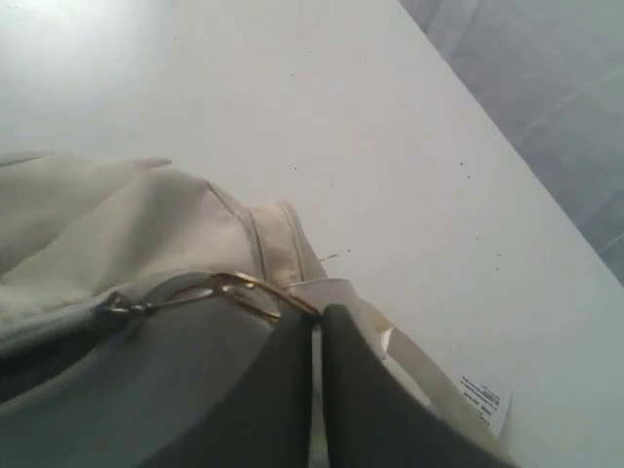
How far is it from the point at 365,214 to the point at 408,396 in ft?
1.093

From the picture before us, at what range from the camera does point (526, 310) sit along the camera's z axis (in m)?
0.387

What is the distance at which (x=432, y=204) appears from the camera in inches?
17.04

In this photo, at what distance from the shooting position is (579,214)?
1.688 feet

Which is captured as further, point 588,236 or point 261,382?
point 588,236

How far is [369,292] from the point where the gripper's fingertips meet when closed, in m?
0.251

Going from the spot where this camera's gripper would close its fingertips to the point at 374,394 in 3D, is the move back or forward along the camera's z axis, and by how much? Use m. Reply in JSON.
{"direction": "back", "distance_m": 0.042}

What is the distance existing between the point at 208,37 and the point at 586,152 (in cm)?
40.7

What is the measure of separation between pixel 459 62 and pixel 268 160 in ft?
1.146

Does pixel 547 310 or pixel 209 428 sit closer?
pixel 209 428

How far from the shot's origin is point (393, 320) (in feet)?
1.171

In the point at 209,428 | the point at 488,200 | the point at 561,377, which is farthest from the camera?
the point at 488,200

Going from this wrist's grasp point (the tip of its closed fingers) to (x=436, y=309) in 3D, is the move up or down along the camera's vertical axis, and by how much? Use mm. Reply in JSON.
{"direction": "down", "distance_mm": 40}

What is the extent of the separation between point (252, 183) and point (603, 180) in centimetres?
35.5

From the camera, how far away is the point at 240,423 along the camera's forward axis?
0.229 ft

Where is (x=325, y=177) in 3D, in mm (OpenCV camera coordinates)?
(13, -32, 423)

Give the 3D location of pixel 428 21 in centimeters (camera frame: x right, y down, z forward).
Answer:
(16.6, -27.0, 68.0)

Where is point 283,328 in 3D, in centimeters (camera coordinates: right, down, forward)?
(-0.6, 2.4, 10.2)

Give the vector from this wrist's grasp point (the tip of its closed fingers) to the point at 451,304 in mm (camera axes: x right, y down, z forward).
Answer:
(109, 37, 256)

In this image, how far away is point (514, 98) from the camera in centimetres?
56.6

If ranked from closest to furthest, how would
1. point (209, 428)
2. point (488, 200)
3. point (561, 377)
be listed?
1. point (209, 428)
2. point (561, 377)
3. point (488, 200)

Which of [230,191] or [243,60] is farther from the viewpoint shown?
[243,60]

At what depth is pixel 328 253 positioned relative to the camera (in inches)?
14.86

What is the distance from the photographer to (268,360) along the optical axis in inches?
3.56

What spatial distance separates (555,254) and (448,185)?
11.0 cm

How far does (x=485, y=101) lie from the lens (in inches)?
23.74

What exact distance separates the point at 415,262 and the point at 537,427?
141 mm
